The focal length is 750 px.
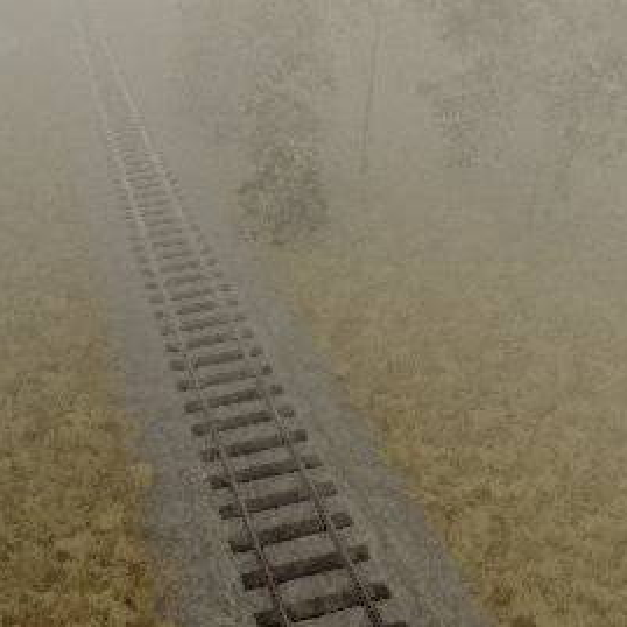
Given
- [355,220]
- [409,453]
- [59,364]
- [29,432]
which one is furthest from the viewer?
[355,220]

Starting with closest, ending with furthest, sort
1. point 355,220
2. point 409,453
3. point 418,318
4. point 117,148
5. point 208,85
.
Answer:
point 409,453, point 418,318, point 355,220, point 117,148, point 208,85

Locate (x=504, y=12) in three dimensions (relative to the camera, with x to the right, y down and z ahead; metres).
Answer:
(5.67, -8.60, 25.55)

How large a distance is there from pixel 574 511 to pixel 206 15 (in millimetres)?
29746

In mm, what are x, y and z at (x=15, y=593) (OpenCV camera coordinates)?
(-5870, 5461, 13537)

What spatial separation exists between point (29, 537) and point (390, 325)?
38.9ft

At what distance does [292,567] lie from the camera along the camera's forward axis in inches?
531

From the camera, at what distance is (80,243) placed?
89.5 feet

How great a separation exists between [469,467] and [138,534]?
7.57 meters

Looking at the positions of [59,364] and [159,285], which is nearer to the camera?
[59,364]

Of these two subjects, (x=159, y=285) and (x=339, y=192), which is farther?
(x=339, y=192)

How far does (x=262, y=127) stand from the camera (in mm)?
30473

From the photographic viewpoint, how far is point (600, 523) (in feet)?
48.5

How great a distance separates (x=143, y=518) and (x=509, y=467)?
833 centimetres

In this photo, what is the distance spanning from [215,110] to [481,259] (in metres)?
20.8

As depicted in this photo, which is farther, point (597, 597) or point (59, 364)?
point (59, 364)

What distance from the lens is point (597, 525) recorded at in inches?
583

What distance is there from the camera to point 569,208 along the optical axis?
86.6 feet

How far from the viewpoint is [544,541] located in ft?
47.9

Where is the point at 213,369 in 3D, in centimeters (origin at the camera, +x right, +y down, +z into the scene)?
(-267, 159, 1978)
